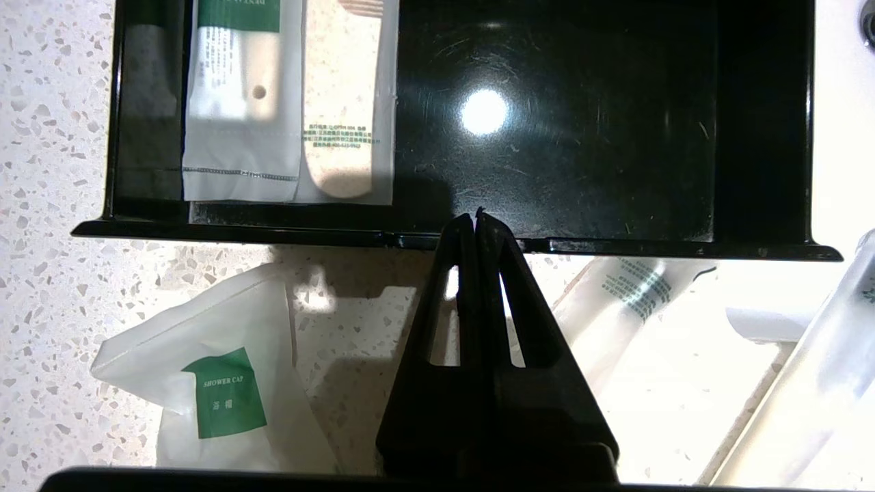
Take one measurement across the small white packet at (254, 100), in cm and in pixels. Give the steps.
True span ≈ 3.9 cm
Edges: (188, 99), (300, 101)
Span in the image = √((300 - 188)² + (101 - 99)²) = 112 px
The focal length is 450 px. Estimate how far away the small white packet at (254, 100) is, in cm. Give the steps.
Distance from the camera = focal length · true span / span in the image = 450 · 3.9 / 112 = 15.7 cm
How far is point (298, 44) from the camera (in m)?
0.155
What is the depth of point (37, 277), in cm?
17.2
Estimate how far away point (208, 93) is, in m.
0.153
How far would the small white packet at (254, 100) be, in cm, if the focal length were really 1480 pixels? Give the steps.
Distance from the camera = focal length · true span / span in the image = 1480 · 3.9 / 112 = 51.5 cm
